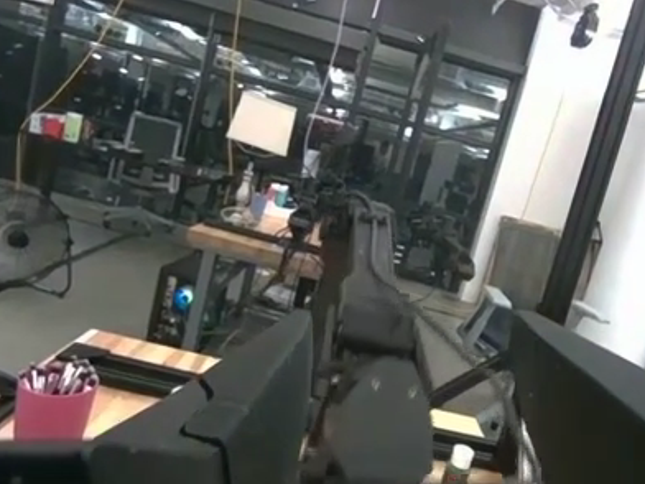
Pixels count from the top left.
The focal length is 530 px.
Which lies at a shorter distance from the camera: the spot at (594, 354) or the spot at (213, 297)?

the spot at (594, 354)

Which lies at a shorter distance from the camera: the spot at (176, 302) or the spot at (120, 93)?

the spot at (176, 302)

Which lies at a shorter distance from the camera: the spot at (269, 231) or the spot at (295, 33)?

the spot at (269, 231)

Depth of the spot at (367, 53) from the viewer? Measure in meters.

4.40 m

